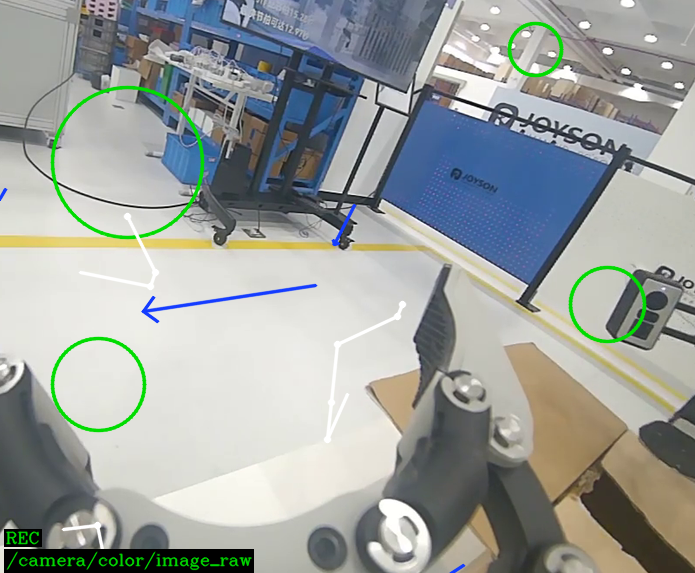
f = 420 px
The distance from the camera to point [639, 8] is 6.19 m.
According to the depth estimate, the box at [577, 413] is 0.44 m from the camera.
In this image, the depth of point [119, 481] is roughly 0.92 m.
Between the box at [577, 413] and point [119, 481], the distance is 0.95 m.
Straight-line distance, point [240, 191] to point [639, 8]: 6.81 m.
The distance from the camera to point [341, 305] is 2.15 m.
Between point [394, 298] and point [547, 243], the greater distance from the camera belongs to point [547, 243].
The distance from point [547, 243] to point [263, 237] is 1.93 m.
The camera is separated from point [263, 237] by 2.47 m.
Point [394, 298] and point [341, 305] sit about 0.44 m from each other.
